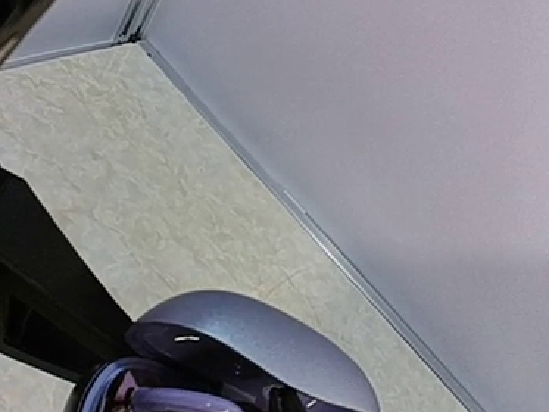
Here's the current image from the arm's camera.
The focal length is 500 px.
What's the distance to the spot at (13, 72) from the camera position? Tell me briefly.
Maybe 56.7 centimeters.
What's the distance to the spot at (225, 275) from the camera position? Tell me briefly.
Maybe 57.1 centimeters.
What's the distance to the spot at (169, 353) from the camera position? Tell me briefly.
Maybe 9.7 centimeters.
What's the distance to the spot at (2, 219) from the camera position? Tell me briefly.
Maybe 9.8 centimeters.
What's the distance to the spot at (536, 112) from the camera position? Tell me briefly.
Maybe 50.5 centimeters.
